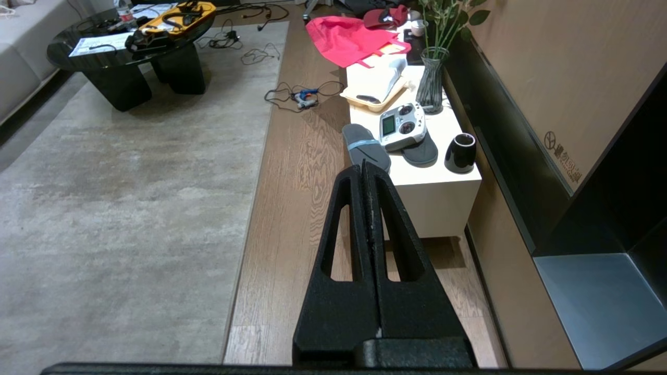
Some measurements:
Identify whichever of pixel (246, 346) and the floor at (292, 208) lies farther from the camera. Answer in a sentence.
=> Of the pair pixel (246, 346) and the floor at (292, 208), the one farther out is the floor at (292, 208).
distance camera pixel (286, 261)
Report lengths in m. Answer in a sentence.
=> As far as I can tell, pixel (286, 261) is 1.33 meters from the camera.
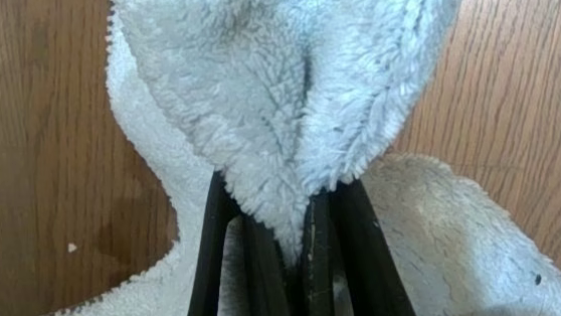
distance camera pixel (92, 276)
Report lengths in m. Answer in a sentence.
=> As far as I can tell, pixel (92, 276) is 0.52 meters from the camera.
